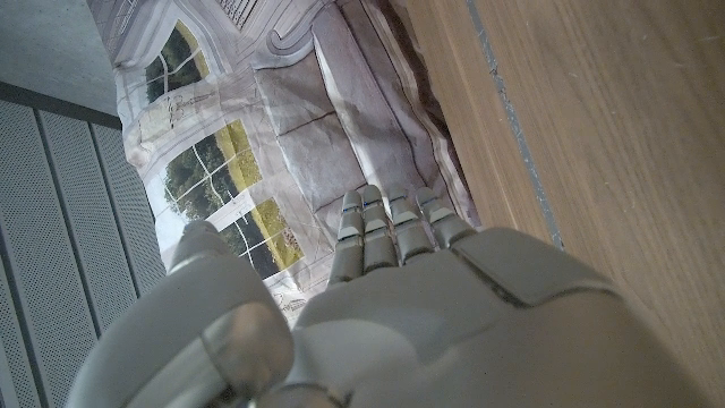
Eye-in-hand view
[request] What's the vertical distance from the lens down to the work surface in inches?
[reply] 6.2 in
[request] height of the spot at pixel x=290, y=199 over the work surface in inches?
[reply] 15.3 in
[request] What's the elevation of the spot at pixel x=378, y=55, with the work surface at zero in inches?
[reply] 3.9 in
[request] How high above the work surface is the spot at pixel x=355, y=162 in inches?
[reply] 8.7 in
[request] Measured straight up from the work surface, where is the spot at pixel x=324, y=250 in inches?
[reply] 14.1 in
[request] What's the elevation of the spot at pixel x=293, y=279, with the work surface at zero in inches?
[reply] 17.5 in
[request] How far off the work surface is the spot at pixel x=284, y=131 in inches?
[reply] 13.8 in
